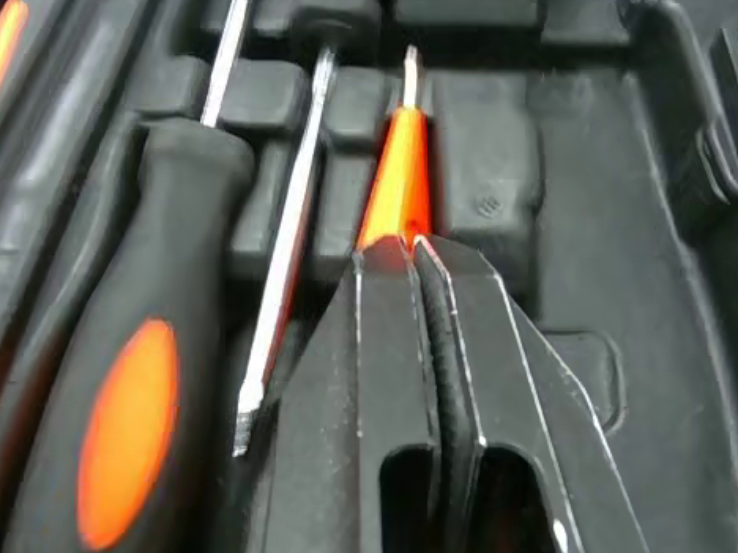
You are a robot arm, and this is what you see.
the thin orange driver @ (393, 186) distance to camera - 11.0 centimeters
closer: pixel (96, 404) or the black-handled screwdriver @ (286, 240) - Pixel (96, 404)
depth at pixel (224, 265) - 11.1 centimeters
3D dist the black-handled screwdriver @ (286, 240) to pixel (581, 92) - 8.3 centimeters
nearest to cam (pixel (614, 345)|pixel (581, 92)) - Pixel (614, 345)
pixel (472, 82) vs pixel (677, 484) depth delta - 3.3 centimeters
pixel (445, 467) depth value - 6.1 centimeters
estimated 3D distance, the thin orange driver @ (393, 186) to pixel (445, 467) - 6.0 centimeters
